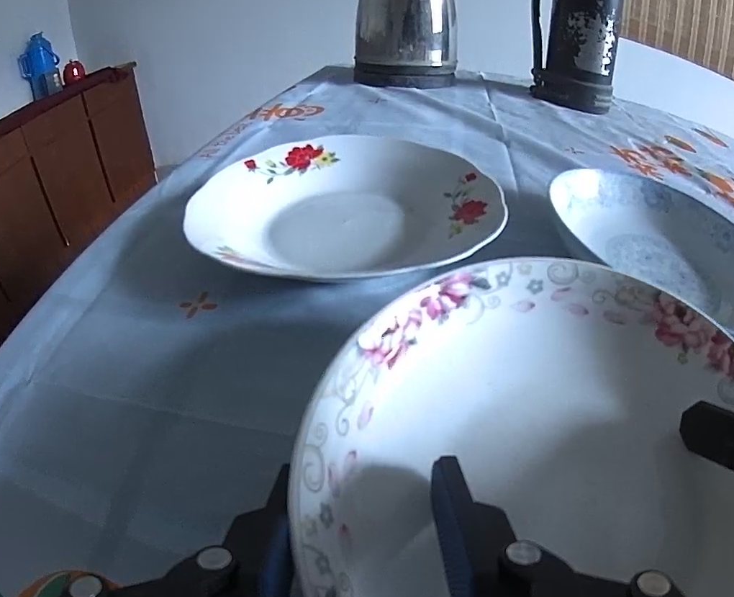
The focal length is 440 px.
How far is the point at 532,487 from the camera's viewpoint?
12.8 centimetres

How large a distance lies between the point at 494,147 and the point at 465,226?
20.1cm

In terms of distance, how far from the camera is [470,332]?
0.504 ft

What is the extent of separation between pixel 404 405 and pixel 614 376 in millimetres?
85

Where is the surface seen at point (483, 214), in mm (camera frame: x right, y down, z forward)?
(62, -46, 230)

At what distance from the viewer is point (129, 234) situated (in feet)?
0.898

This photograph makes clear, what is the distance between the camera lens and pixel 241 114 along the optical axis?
203.0 cm

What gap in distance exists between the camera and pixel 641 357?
148mm

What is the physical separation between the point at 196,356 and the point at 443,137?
12.62 inches

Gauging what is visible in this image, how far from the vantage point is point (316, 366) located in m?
0.177

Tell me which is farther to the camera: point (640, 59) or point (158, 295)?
point (640, 59)

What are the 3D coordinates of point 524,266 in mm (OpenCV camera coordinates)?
(59, -13, 157)

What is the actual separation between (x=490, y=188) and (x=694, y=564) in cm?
21.6

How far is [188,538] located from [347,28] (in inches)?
79.20

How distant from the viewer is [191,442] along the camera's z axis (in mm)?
148

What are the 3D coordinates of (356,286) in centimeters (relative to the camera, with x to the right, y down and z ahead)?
(-0.5, -0.6, 21.7)

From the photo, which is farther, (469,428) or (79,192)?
(79,192)

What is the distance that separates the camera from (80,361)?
18.1 cm

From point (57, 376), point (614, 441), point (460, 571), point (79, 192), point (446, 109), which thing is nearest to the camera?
point (460, 571)

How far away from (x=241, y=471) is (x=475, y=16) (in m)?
1.913

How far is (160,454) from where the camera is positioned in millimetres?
144

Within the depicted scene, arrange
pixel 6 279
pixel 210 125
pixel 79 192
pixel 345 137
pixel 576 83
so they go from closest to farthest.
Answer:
pixel 345 137
pixel 576 83
pixel 6 279
pixel 79 192
pixel 210 125

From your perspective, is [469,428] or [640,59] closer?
[469,428]
